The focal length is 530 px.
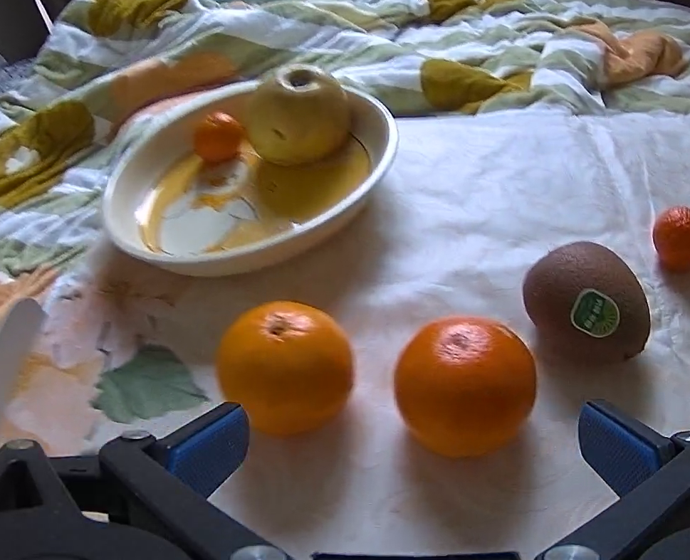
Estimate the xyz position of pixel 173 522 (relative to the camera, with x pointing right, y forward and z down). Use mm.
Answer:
(-26, 70, 35)

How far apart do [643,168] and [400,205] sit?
6.64 inches

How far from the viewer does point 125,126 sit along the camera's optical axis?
849mm

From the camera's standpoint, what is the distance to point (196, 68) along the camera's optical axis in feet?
2.82

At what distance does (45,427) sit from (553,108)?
61.3cm

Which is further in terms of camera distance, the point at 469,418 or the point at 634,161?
the point at 634,161

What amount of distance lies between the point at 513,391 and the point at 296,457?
0.10m

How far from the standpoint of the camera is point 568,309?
208 millimetres

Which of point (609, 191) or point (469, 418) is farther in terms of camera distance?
point (609, 191)

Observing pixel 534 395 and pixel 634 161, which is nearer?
pixel 534 395

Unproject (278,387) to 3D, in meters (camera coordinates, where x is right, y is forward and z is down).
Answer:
(-0.026, 0.201, 0.041)

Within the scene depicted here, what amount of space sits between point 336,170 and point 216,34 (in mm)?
662

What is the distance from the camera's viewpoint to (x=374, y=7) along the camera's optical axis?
102.3 cm

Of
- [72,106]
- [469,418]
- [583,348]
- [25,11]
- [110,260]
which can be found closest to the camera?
[469,418]

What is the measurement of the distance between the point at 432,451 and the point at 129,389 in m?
0.16

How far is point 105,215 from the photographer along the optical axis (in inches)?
12.17

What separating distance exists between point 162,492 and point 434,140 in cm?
33.1

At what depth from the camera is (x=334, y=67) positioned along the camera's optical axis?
0.85 meters

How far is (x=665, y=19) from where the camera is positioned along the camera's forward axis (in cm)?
91.4

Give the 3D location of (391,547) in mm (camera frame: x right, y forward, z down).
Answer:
(16, 184, 102)

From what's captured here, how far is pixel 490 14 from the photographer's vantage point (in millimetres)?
978

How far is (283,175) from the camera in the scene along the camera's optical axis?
352 millimetres

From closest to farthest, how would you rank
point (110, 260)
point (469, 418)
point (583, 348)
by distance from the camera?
point (469, 418) → point (583, 348) → point (110, 260)
